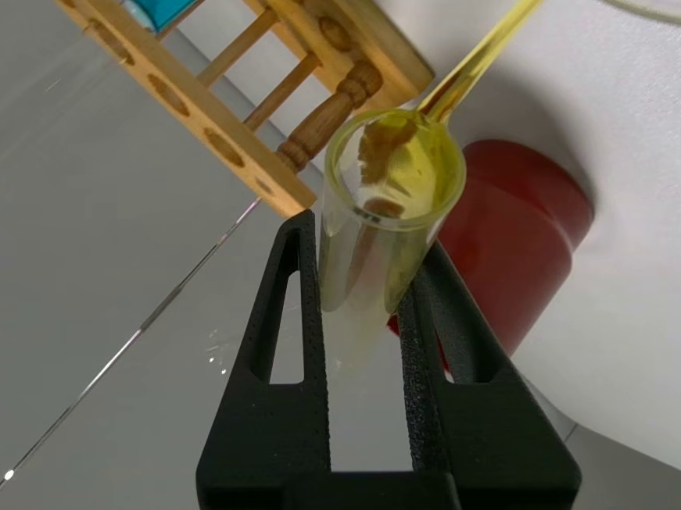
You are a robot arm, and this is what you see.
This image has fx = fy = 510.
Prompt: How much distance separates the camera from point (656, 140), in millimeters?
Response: Roughly 175 mm.

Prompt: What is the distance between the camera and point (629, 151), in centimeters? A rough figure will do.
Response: Depth: 19 cm.

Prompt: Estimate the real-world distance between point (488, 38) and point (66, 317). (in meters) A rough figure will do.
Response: roughly 0.35 m

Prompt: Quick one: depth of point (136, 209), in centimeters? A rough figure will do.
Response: Around 39 cm.

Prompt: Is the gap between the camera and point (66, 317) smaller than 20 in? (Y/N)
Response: Y

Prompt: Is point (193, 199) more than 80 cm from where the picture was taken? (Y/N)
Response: N

